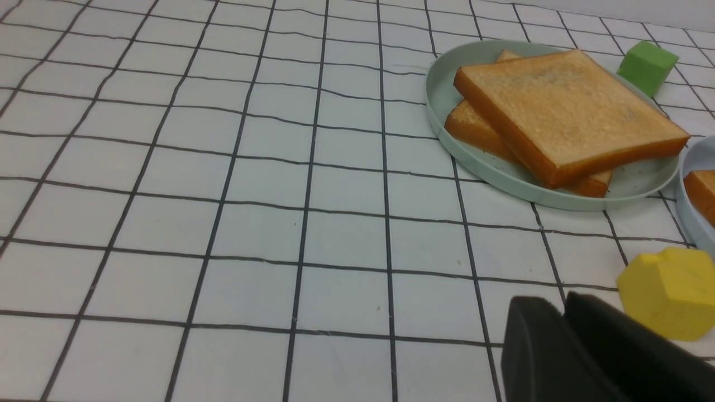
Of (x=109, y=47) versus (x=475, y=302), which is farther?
(x=109, y=47)

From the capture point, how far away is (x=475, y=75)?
0.346m

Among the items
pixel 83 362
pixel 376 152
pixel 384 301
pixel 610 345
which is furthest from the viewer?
pixel 376 152

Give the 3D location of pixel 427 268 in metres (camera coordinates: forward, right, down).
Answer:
(0.266, 0.035, 0.033)

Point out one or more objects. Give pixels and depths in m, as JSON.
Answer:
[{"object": "yellow block", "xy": [670, 293], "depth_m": 0.230}]

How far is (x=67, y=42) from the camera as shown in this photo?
36.4 cm

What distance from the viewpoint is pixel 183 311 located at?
0.228m

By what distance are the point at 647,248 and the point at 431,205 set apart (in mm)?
131

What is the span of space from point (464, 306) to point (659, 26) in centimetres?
47.6

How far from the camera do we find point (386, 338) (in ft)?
0.769

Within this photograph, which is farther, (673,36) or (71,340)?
(673,36)

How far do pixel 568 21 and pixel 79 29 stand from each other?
45.8 cm

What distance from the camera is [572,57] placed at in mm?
365

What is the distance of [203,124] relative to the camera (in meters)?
0.321

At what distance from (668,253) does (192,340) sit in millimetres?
229

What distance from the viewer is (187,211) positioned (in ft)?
0.883

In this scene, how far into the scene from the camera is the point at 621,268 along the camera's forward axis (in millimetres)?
288

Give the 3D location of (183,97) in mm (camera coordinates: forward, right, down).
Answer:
(338, -118, -73)
